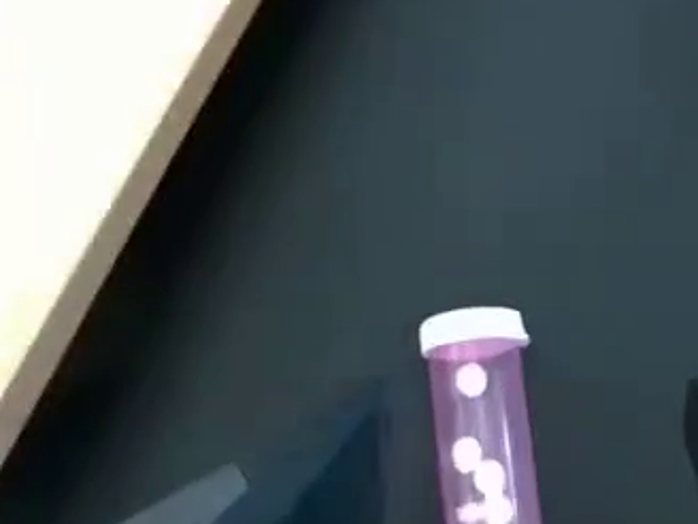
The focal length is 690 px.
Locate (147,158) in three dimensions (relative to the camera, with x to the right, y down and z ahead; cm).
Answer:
(-4.7, -2.4, 17.6)

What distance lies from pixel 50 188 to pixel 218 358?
6.1 cm

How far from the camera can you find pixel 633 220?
199 millimetres

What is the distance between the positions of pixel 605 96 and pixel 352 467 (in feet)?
0.572

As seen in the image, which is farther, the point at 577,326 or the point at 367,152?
the point at 367,152

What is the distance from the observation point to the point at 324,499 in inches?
2.96

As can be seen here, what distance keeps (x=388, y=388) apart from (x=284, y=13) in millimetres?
133

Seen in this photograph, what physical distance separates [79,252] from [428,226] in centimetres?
9.3

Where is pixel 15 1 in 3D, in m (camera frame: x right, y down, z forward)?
(-0.082, -0.066, 0.194)

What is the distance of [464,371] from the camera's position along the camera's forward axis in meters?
0.165

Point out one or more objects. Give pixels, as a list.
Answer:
- purple medicine bottle (486,461)

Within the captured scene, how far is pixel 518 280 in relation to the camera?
0.197 metres

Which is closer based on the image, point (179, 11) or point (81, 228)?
point (81, 228)

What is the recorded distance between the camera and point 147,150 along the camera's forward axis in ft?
0.577

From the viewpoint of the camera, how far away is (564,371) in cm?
18.5

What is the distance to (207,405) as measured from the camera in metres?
0.195

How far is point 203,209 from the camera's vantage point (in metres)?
0.218
